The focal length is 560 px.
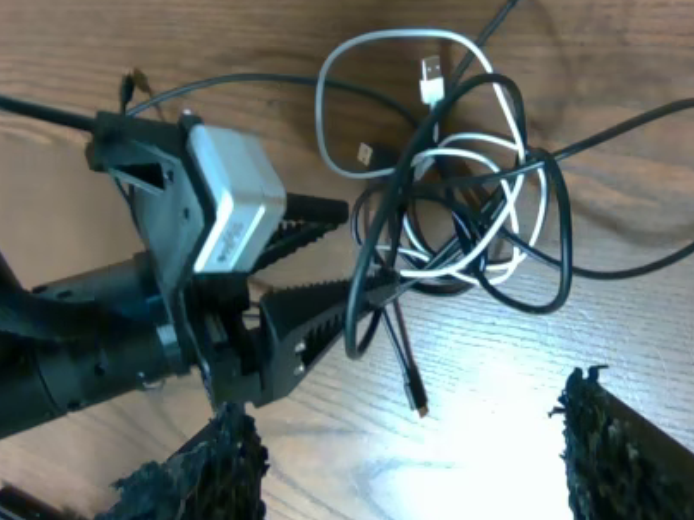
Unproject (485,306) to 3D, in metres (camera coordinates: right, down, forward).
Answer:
(0.086, 0.029, 0.343)

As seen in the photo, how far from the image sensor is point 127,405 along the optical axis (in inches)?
20.94

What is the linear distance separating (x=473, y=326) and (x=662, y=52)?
0.616 feet

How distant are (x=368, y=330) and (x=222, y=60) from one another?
0.227 m

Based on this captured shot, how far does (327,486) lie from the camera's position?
1.403 ft

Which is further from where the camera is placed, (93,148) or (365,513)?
(365,513)

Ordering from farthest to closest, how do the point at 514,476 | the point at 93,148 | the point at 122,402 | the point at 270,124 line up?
the point at 122,402 > the point at 270,124 > the point at 514,476 > the point at 93,148

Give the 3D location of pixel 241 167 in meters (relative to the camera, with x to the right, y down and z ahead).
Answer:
(-0.037, -0.033, 0.201)

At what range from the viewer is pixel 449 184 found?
329 mm

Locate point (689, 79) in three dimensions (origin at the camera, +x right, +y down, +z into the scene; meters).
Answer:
(0.175, -0.092, 0.268)

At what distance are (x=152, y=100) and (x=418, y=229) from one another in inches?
9.91

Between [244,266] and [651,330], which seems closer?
[244,266]

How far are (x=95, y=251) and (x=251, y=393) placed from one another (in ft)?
1.082

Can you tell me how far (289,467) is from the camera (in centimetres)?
44.4

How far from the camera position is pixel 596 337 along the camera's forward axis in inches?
12.22

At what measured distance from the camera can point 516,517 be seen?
353 millimetres

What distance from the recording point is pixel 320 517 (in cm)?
43.5

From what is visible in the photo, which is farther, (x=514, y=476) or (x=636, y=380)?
(x=514, y=476)

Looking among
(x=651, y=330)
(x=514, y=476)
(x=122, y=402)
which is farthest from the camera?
(x=122, y=402)

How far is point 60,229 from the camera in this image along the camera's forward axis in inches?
21.44

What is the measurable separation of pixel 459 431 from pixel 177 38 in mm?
359

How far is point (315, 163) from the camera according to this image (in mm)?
391

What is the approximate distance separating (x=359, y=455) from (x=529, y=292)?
177 millimetres
